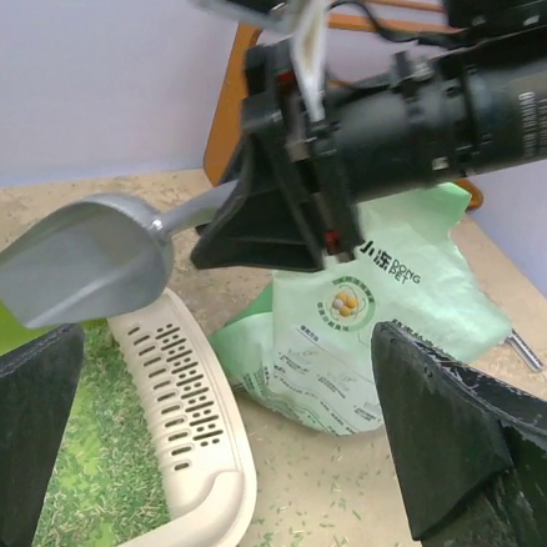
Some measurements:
gripper to the bag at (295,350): go left or go right?
right
Please say distance from gripper finger tip until the grey metal scoop.
approx. 192 millimetres
Distance from the jaw tips to the bag along the approach axis?
approx. 145 millimetres
